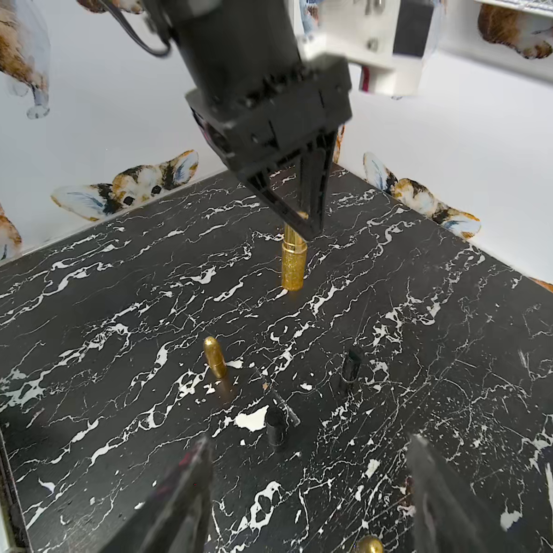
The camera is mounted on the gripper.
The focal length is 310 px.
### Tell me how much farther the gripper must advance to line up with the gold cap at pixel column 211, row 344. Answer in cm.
21.9

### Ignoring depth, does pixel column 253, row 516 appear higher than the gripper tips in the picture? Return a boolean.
False

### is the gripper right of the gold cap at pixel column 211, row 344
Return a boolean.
True

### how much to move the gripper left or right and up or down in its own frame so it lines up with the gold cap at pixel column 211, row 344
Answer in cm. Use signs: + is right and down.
-11.7, 12.9

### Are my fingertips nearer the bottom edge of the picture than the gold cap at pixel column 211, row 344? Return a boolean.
True

